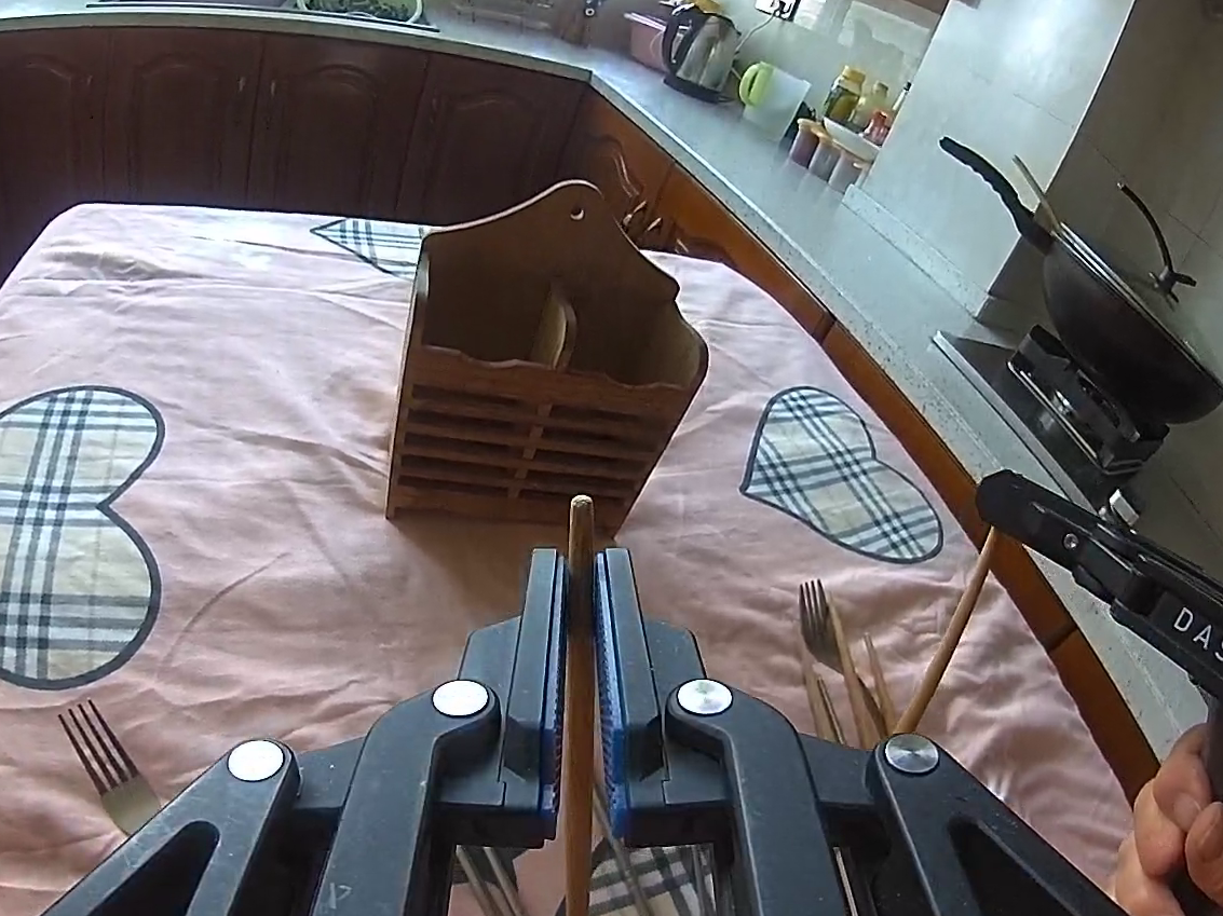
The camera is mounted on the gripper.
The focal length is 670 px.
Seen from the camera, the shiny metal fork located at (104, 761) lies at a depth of 19.3 cm.
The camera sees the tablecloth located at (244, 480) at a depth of 33.6 cm.
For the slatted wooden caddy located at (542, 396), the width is 14.8 cm.
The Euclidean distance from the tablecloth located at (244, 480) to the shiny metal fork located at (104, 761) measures 17.8 cm.
